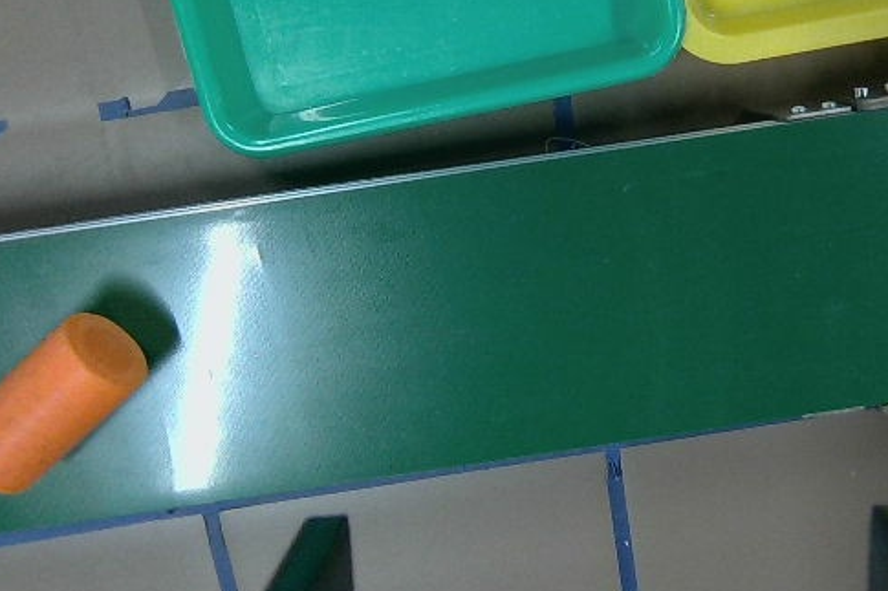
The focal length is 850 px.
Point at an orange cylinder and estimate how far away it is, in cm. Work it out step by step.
Pixel: (88, 365)
Edges: (14, 370), (81, 440)
Span in pixels = √((81 − 14)² + (440 − 370)²) = 97 px
True span ≈ 4.5 cm
Distance from the camera = focal length × true span ÷ span in pixels = 850 × 4.5 ÷ 97 = 39.4 cm
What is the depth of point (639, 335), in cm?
42.0
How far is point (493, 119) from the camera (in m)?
0.466
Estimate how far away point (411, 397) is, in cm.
42.4
